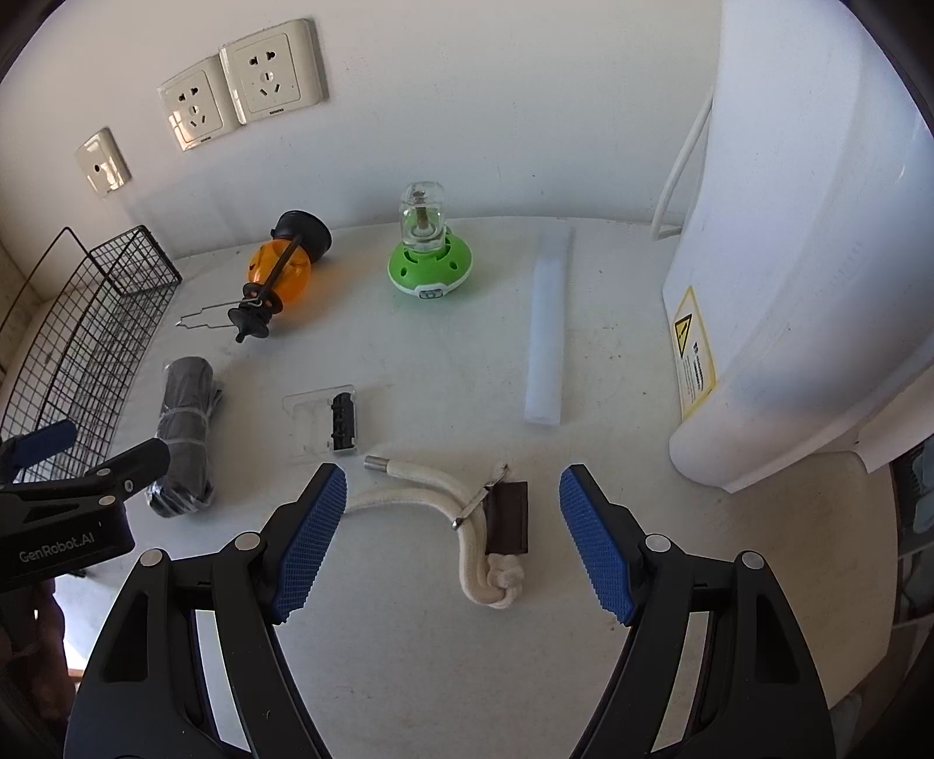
Tell me the x, y and z of the brown tag as seen from the camera, in m, with x right, y down, z forward. -> (0.029, 0.071, 0.171)
In m, what is the displacement from the camera's optical center to the translucent white strip? Use the axes x right, y down, z forward. -> (0.066, -0.036, 0.242)
